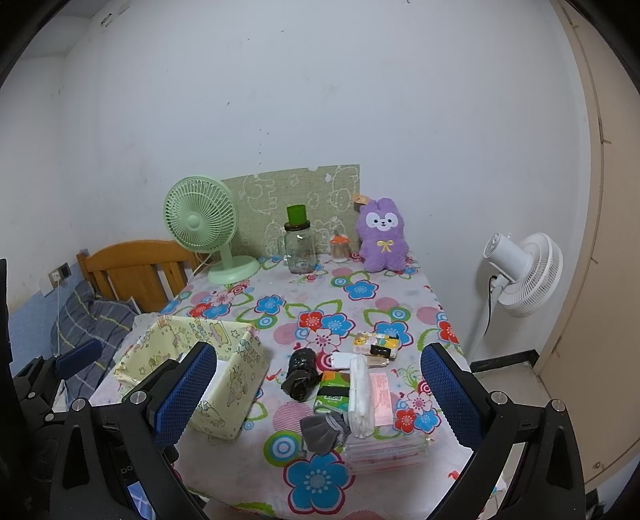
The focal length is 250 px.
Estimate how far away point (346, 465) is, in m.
0.23
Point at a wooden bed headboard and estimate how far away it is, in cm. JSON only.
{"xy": [123, 268], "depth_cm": 90.8}
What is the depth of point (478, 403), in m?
0.06
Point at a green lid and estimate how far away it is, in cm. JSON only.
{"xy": [296, 213], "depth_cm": 64.1}
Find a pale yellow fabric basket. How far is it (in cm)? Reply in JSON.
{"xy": [223, 409], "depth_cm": 25.1}
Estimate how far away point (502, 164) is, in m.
0.60
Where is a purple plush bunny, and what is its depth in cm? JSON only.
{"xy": [381, 224], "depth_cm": 65.8}
